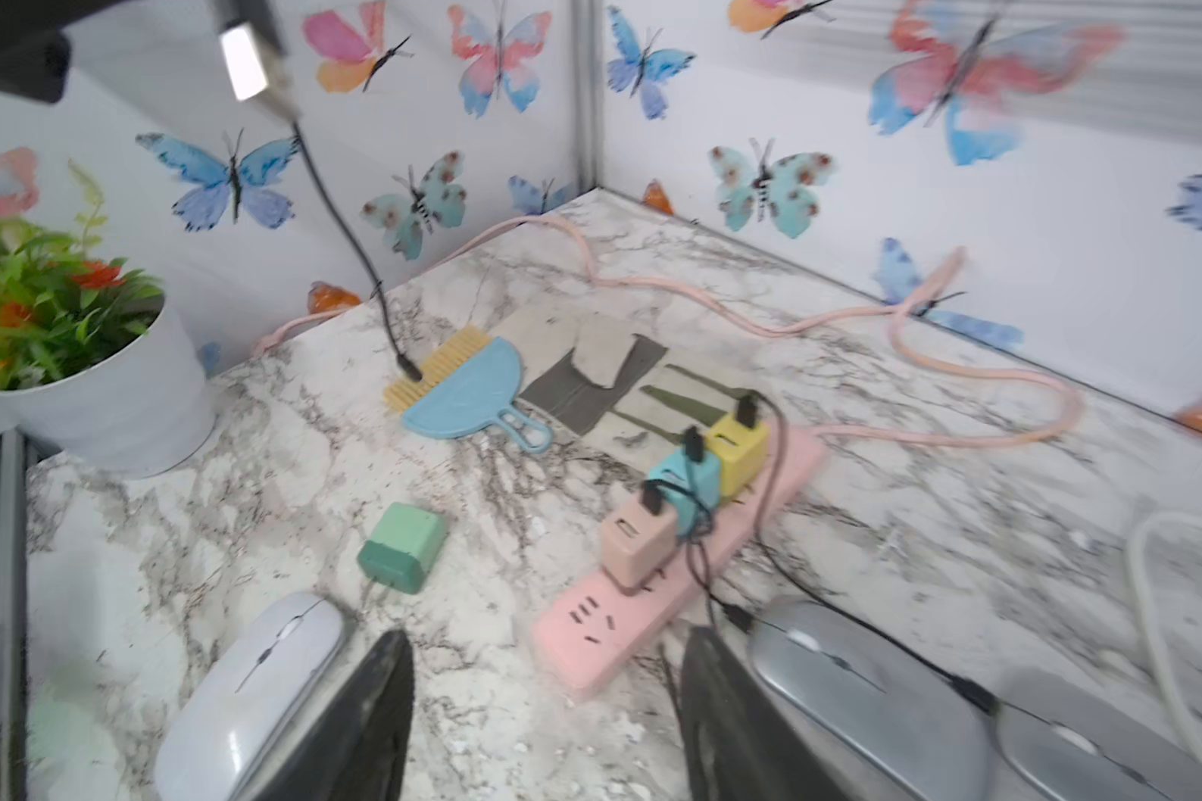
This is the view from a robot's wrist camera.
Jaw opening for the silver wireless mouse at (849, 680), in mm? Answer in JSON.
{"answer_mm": 55}

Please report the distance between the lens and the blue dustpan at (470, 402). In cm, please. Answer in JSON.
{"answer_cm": 44.7}

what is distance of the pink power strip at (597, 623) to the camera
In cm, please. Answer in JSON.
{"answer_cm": 28.7}

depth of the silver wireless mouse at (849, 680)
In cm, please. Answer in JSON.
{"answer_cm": 25.9}

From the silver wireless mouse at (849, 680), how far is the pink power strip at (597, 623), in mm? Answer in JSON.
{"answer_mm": 129}

